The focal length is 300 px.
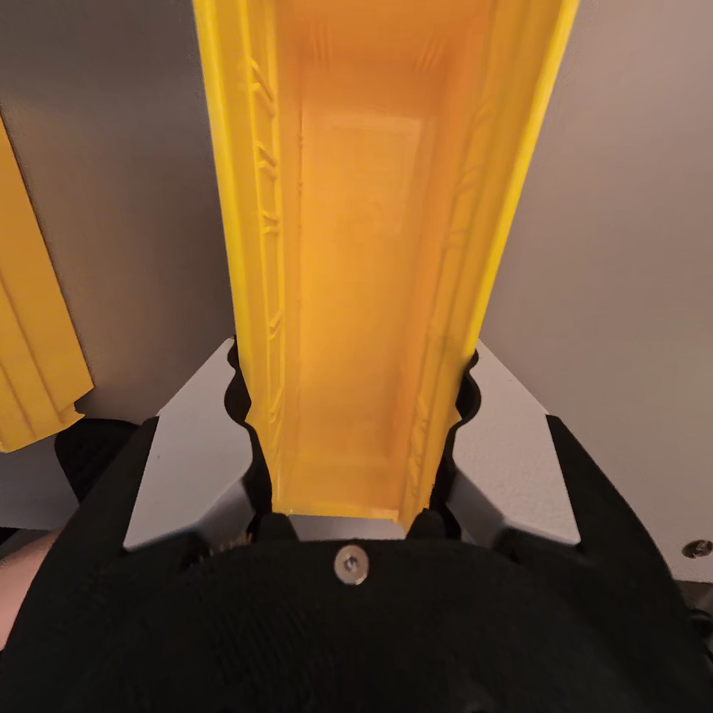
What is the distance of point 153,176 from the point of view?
25.2cm

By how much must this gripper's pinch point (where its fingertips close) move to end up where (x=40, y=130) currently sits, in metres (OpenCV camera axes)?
(-0.256, -0.171, 0.090)

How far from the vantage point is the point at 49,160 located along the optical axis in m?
0.25

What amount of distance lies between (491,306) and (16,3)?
0.43 metres

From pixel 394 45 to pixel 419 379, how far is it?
0.588 feet

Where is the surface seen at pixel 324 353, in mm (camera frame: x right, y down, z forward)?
(-26, -3, 242)

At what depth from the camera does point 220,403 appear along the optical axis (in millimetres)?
90

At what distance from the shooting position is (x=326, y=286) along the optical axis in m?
0.22

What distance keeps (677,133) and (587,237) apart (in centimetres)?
8.4

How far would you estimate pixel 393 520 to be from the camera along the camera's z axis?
0.720 feet

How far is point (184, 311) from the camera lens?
0.977ft

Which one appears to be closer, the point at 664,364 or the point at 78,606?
the point at 78,606

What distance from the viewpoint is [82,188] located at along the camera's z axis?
25.9cm

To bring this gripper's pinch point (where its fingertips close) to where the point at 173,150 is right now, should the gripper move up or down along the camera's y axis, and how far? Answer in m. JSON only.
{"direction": "up", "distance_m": 0.154}

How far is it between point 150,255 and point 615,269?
417mm

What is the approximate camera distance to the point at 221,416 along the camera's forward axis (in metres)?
0.09

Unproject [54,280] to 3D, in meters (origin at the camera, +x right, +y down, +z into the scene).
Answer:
(-0.290, -0.073, 0.287)

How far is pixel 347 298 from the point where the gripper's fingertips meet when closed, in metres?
0.08

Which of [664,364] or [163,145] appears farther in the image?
[664,364]

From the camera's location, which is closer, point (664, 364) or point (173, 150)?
point (173, 150)

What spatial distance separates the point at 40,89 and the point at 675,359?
59.4 cm

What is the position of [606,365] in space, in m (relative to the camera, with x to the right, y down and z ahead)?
(0.247, 0.009, 0.295)

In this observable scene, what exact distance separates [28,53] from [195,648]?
39.3 centimetres

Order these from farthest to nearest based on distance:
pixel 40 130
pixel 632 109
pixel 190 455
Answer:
1. pixel 40 130
2. pixel 632 109
3. pixel 190 455

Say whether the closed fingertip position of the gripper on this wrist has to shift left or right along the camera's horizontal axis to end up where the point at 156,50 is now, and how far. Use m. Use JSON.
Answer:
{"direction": "left", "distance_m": 0.145}

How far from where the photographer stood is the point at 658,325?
0.907ft

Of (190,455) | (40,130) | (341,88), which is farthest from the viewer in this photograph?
(40,130)
